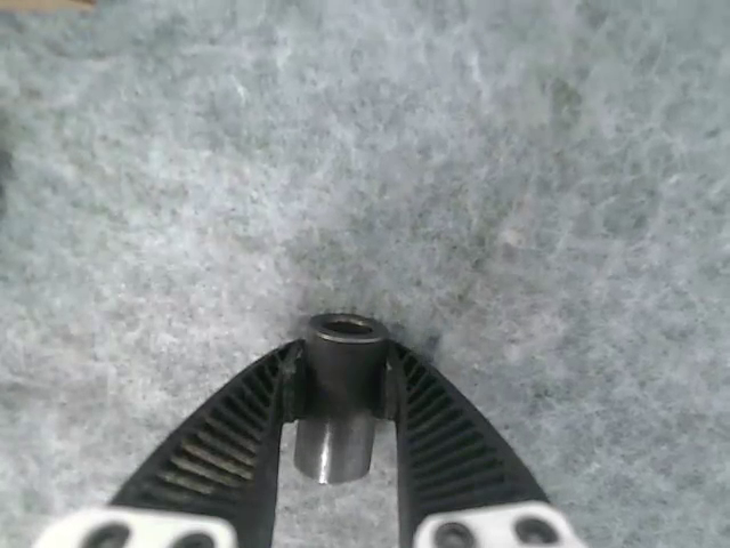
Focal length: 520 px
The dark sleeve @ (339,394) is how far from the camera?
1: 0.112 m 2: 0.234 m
1
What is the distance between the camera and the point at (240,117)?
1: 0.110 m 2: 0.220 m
1
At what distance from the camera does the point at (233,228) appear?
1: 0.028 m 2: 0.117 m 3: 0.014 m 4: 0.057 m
2
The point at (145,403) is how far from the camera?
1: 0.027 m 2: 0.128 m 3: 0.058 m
2
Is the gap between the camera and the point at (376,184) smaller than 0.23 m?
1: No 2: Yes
2
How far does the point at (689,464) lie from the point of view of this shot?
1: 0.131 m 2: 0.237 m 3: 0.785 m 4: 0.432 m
1
